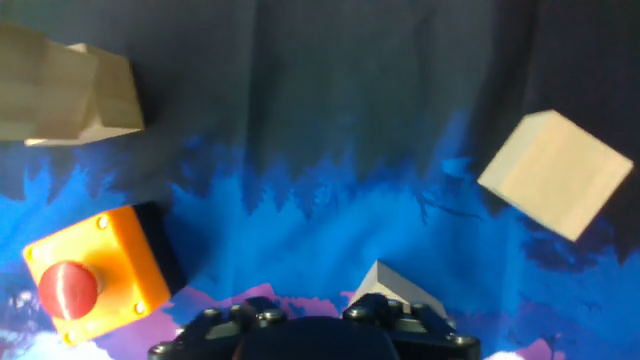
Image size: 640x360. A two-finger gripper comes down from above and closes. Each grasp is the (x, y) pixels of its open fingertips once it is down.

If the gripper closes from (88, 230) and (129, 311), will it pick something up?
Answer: No

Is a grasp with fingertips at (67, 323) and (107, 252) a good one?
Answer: Yes

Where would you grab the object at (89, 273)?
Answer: [[60, 244], [101, 324]]

